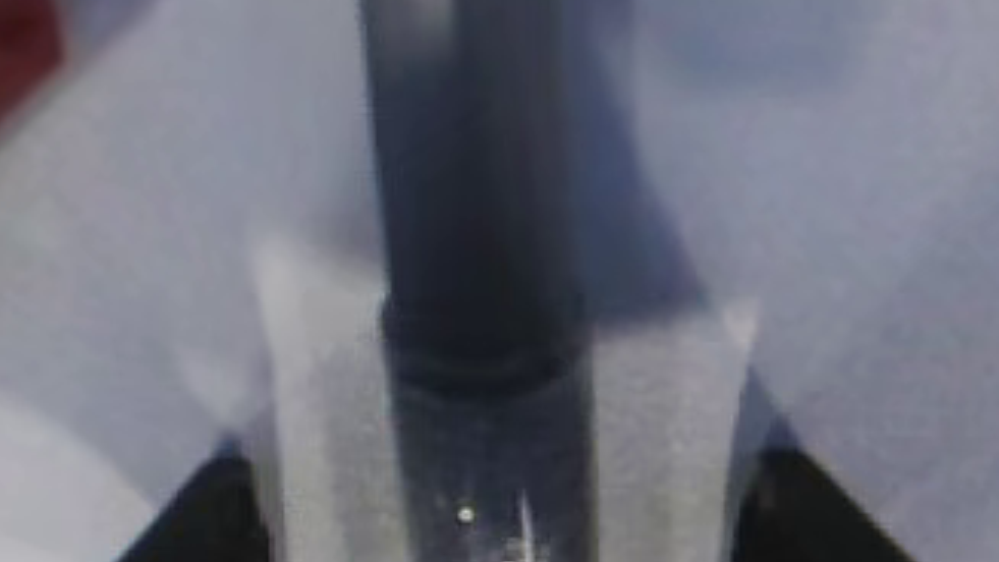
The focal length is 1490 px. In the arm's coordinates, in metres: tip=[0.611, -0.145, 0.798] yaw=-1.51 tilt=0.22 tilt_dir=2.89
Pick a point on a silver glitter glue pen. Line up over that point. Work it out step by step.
Silver glitter glue pen: at (487, 432)
Where the gripper would land: (492, 501)
Error right in the image ≈ 0.000 m
Error up in the image ≈ 0.020 m
Image right, in the arm's axes = (cos(yaw), sin(yaw)) = (cos(-1.51), sin(-1.51)) = (0.061, -0.998)
Image up, in the arm's axes = (-sin(yaw), cos(yaw)) = (0.998, 0.061)
Move = error right × image right + error up × image up = 0.000 × (0.061, -0.998) + 0.020 × (0.998, 0.061) = (0.020, 0.001) m
Target = tip + move = (0.611, -0.145) + (0.020, 0.001) = (0.631, -0.144) m
Distance to move = √(0.020² + 0.001²) = 0.02002 m
Already lined up (within 0.02 m)? 0.02002 ≥ 0.02, so no
